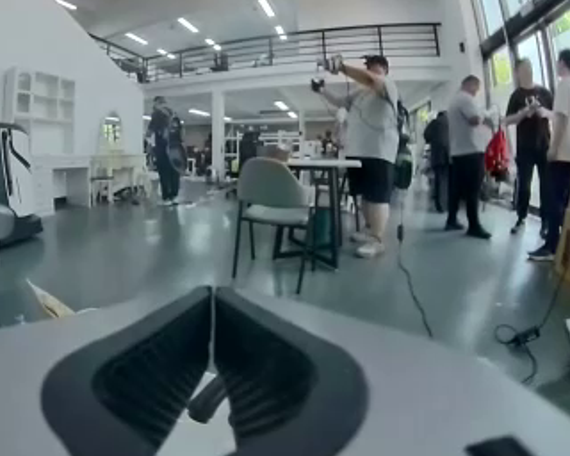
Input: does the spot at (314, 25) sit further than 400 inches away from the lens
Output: No.
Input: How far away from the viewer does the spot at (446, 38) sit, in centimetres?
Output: I'd estimate 480.9 centimetres.
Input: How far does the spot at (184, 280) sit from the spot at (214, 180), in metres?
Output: The distance is about 4.763 metres.
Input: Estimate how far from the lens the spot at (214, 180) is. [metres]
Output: 6.128 metres or so.
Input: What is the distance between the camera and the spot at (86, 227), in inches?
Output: Roughly 93.7 inches from the viewpoint.
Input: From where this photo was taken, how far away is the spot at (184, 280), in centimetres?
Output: Close to 170.3 centimetres.
